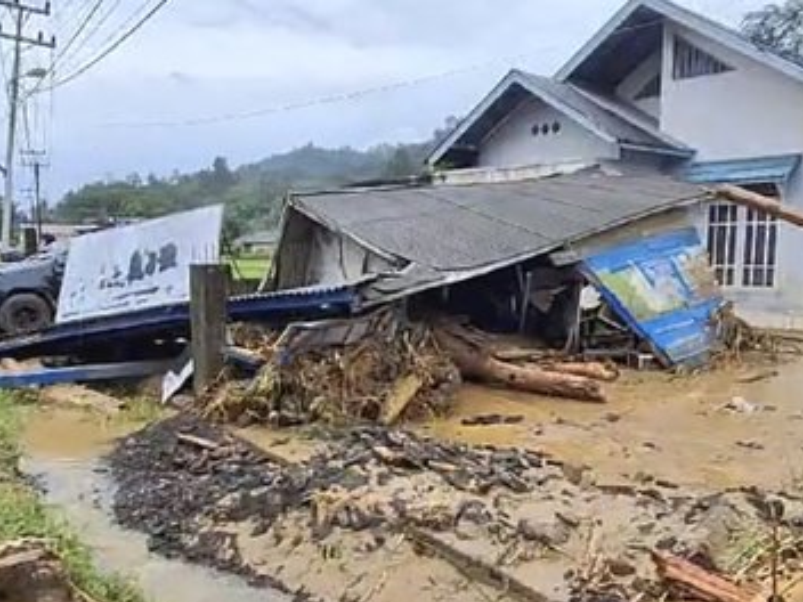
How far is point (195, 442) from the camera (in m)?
8.13
